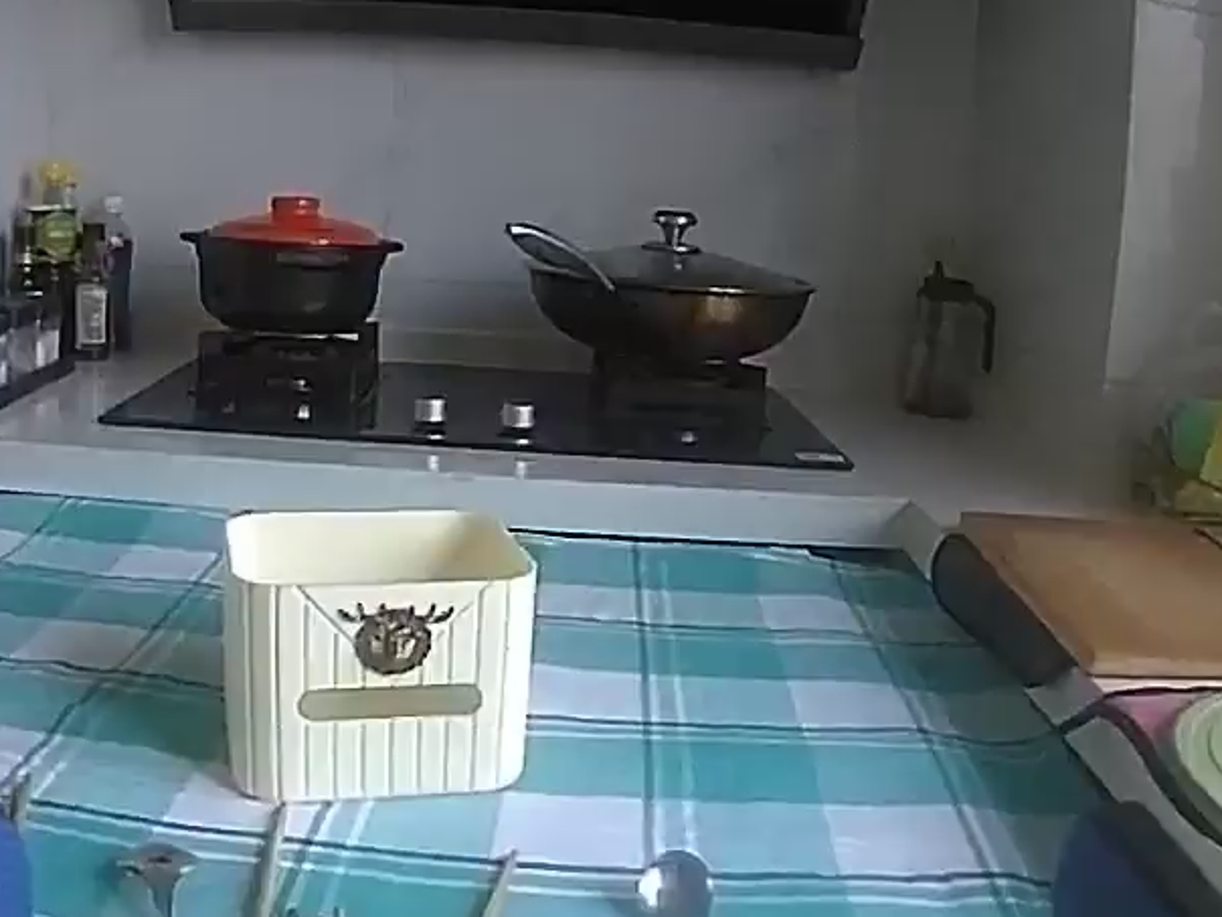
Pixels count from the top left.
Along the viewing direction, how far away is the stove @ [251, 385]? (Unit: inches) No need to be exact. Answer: around 53in
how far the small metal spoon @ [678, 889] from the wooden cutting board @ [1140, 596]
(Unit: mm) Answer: around 446mm
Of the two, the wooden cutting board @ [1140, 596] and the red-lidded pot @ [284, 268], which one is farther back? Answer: the red-lidded pot
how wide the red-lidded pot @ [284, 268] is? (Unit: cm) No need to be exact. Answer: around 21cm
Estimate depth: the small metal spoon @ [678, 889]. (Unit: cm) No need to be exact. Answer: around 55cm
